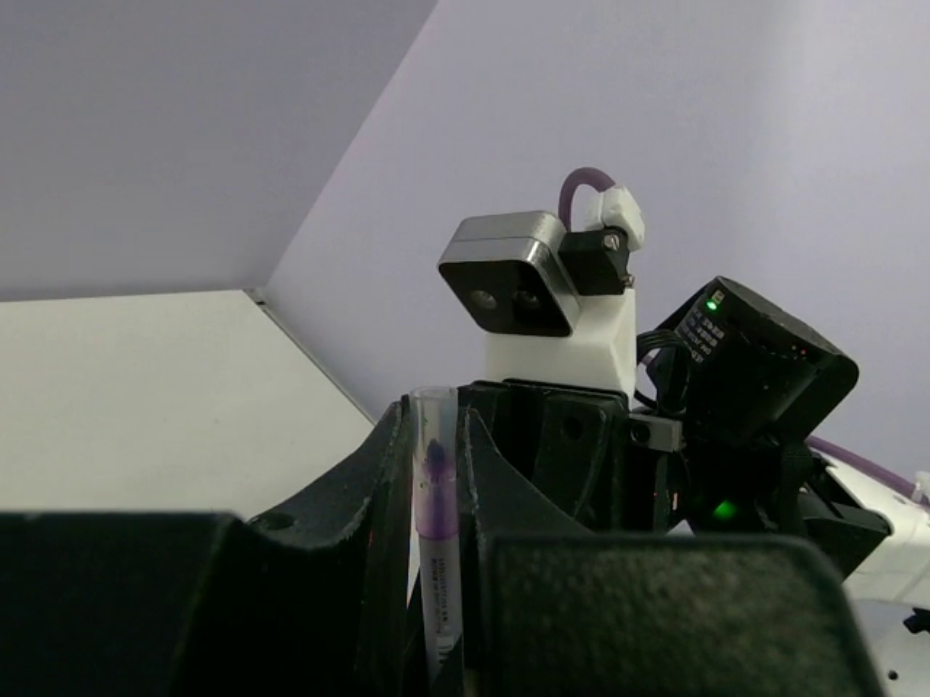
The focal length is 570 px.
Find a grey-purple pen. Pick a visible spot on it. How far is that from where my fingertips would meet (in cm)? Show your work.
Where the fingertips would meet: pixel (440, 419), depth ≈ 14.9 cm
Grey-purple pen: pixel (433, 405), depth ≈ 14.2 cm
Forward = object depth - fingertip depth = 14.2 - 14.9 = -0.7 cm
Right of the fingertips ≈ -0.1 cm
Down from the fingertips ≈ -0.4 cm
Straight-line distance = √(forward² + right² + down²) = √((-0.7)² + (-0.1)² + (-0.4)²) = 0.8 cm
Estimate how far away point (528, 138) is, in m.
0.713
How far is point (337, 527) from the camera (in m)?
0.072
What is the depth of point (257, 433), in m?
0.637
